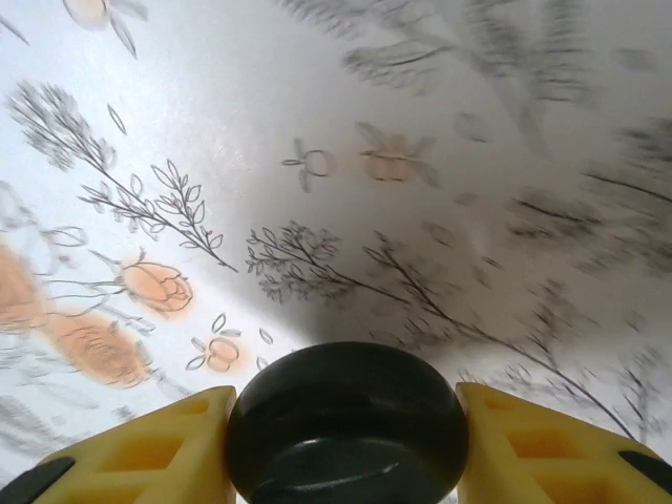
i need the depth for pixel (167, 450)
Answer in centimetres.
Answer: roughly 7.1 centimetres
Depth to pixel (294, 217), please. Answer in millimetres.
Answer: roughly 93 millimetres
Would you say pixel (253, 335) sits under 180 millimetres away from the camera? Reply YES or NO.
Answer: YES
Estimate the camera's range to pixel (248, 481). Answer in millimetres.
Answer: roughly 75 millimetres
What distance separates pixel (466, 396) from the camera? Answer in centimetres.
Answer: roughly 8.4 centimetres
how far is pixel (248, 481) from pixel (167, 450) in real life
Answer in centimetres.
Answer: roughly 1.6 centimetres
